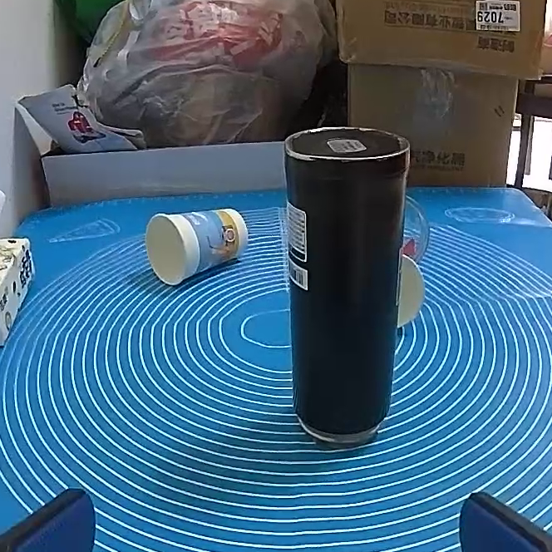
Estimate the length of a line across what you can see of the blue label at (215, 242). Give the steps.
True size ~ 5.1 cm
Edges: (207, 211), (221, 263)
Size in the image = sqrt((221 - 207)**2 + (263 - 211)**2) = 54 px
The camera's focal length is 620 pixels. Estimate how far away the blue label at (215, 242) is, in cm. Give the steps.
Distance from the camera = focal length * true size / size in the image = 620 * 5.1 / 54 = 58.6 cm
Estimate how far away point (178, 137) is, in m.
0.780
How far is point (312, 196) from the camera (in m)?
0.305
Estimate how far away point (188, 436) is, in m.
0.410
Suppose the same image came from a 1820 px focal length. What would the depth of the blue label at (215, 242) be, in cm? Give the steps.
Distance from the camera = focal length * true size / size in the image = 1820 * 5.1 / 54 = 171.9 cm
